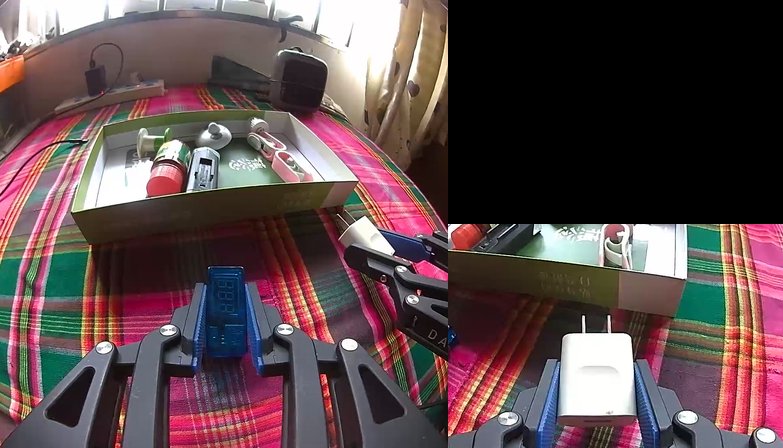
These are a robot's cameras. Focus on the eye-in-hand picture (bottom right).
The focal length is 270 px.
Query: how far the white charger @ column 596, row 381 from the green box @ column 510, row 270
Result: about 9.7 cm
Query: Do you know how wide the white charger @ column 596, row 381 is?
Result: about 3.1 cm
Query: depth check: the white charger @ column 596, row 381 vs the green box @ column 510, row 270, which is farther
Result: the green box
